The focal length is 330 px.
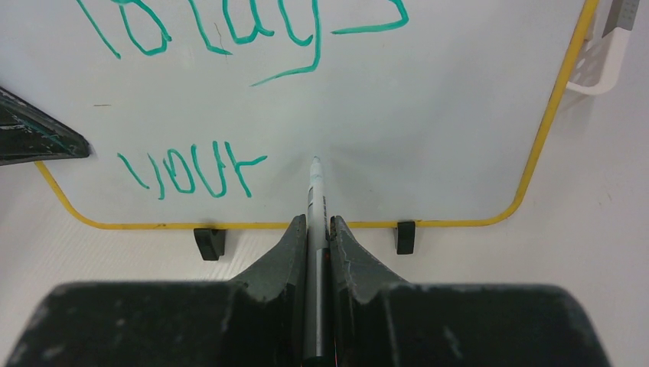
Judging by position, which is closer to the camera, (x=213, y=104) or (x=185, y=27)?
(x=185, y=27)

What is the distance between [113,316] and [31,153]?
259mm

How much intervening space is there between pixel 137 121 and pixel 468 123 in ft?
0.696

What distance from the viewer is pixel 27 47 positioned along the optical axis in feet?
0.631

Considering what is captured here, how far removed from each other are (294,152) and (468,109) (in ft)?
0.368

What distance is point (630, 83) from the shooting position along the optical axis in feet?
1.041

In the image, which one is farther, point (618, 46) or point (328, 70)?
point (618, 46)

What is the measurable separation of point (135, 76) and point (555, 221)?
1.103 ft

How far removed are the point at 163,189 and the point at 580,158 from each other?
14.04 inches

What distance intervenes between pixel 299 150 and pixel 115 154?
13.3 centimetres

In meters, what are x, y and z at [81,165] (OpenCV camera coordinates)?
(-0.177, -0.014, 0.240)

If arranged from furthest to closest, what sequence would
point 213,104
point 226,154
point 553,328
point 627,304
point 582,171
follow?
1. point 582,171
2. point 627,304
3. point 226,154
4. point 213,104
5. point 553,328

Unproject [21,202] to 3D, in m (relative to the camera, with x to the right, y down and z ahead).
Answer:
(-0.277, 0.016, 0.302)

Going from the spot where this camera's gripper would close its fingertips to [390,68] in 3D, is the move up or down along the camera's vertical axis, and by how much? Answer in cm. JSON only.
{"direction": "up", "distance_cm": 8.2}

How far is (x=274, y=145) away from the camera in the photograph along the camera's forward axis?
22.0cm

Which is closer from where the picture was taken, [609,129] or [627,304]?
[627,304]

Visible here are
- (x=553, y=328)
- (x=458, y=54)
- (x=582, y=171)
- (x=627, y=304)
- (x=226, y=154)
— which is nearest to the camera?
(x=553, y=328)

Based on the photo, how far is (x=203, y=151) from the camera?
0.227 metres

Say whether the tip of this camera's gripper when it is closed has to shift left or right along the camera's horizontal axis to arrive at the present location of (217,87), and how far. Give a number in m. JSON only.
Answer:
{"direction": "left", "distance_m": 0.062}

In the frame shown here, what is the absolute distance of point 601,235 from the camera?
0.275 metres

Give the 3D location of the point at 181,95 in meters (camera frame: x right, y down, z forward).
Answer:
(-0.088, -0.055, 0.204)

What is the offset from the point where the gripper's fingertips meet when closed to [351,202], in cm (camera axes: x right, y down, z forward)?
(2.3, -0.3, 9.5)

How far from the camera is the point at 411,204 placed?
0.793 feet

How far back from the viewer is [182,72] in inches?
7.67

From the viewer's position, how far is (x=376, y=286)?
0.073m

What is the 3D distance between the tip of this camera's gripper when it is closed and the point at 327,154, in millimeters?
81

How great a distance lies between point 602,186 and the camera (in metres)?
0.287
